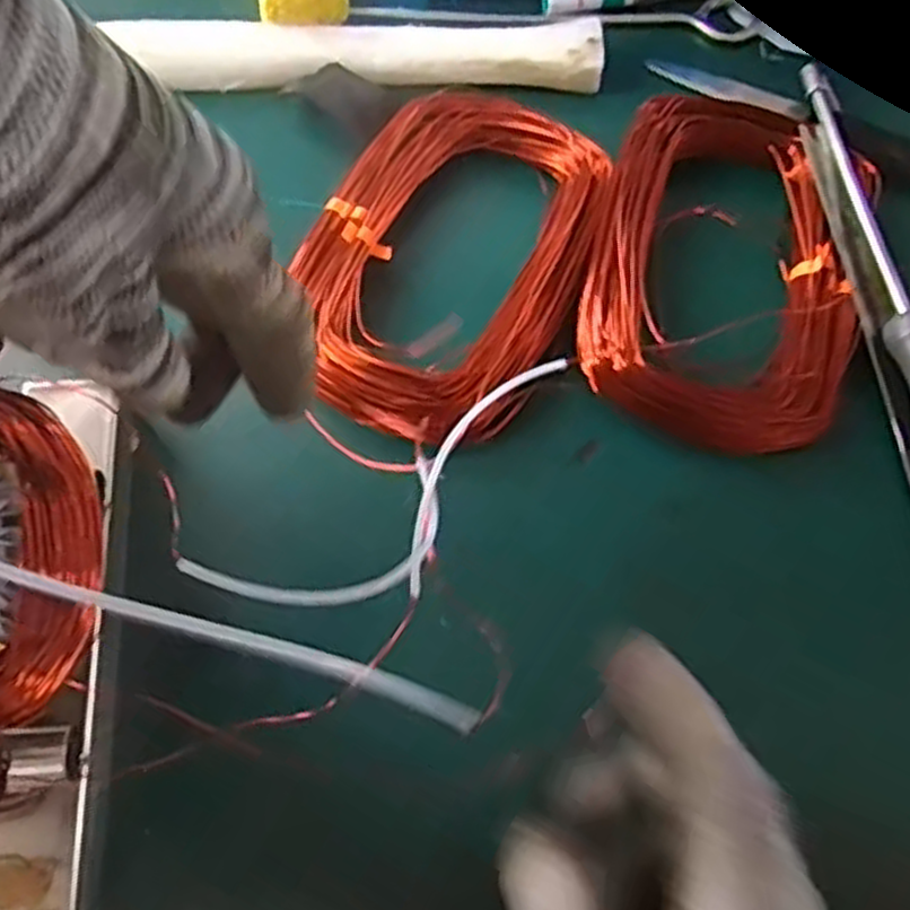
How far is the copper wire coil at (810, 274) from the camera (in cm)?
39.7
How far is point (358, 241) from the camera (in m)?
0.387
